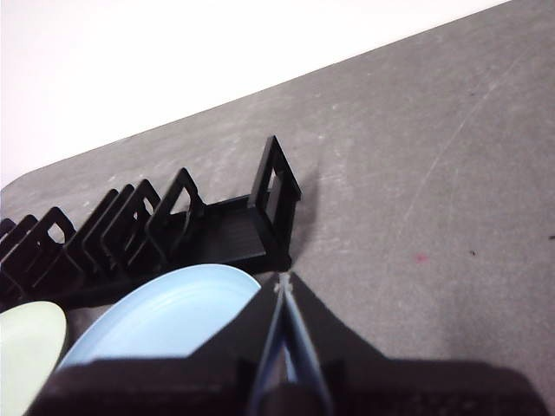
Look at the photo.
the blue plate located at (166,316) ahead of fingertips along the approach axis:
158 millimeters
the blue plate located at (166,316) left/right from fingers:
99 millimeters to the left
